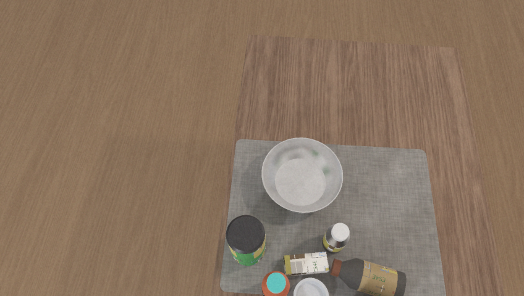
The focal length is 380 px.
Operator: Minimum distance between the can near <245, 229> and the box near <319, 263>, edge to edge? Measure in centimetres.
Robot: about 3.7cm
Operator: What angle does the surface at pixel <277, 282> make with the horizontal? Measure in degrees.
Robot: about 0°
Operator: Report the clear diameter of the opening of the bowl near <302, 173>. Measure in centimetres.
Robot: about 15.9cm
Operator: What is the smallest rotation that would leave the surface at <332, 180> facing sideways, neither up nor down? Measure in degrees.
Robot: about 44°
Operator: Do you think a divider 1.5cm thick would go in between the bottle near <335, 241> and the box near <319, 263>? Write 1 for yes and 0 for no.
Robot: 0
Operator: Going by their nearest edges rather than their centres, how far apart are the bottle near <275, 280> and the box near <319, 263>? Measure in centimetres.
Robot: about 1.0cm
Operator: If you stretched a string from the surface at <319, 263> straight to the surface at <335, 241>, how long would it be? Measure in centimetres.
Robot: about 5.9cm
